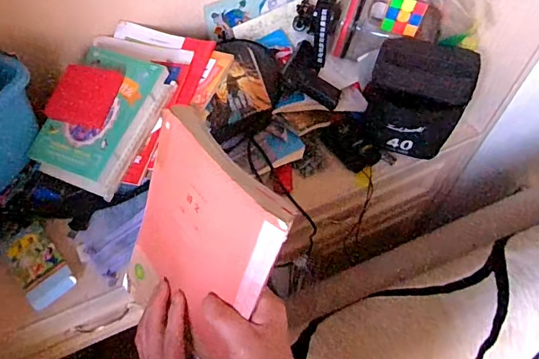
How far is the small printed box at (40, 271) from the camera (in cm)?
65.8
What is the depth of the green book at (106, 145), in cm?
68.2
